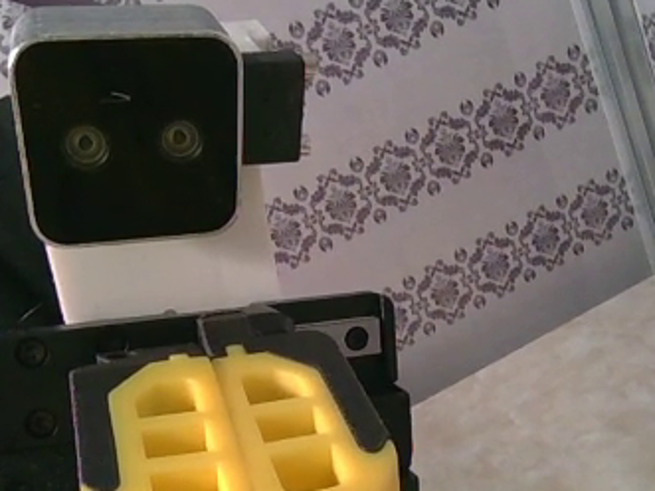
**Question:** What's the straight distance from the point at 519,410 over to the point at 355,212? In centimeters, please. Say it as you would aloud.
**Answer:** twenty-four centimetres

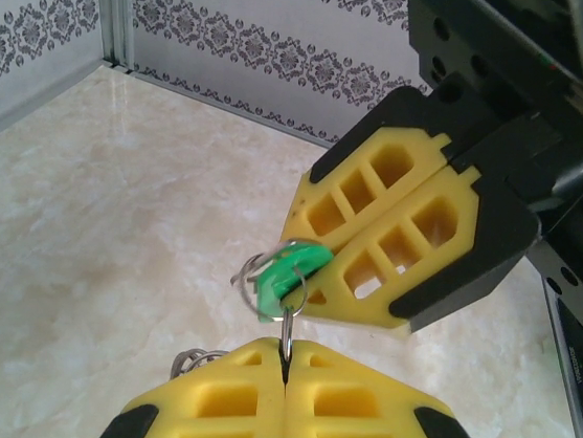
**Question:** What's the straight distance from the point at 16,162 over to the point at 533,238? In centimeters, please. Say it as you would aloud.
**Answer:** fifty-three centimetres

